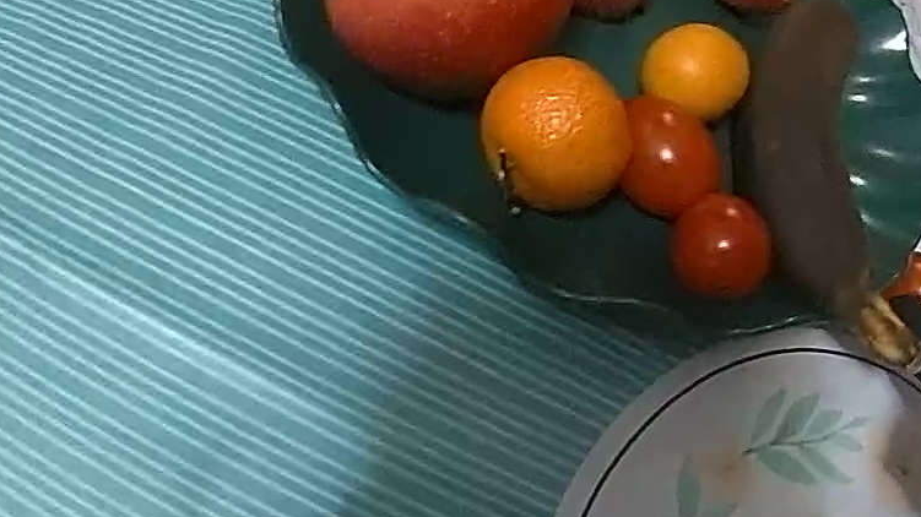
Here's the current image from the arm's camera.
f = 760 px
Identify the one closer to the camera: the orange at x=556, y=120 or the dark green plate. orange
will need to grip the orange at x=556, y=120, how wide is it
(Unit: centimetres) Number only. 3.6
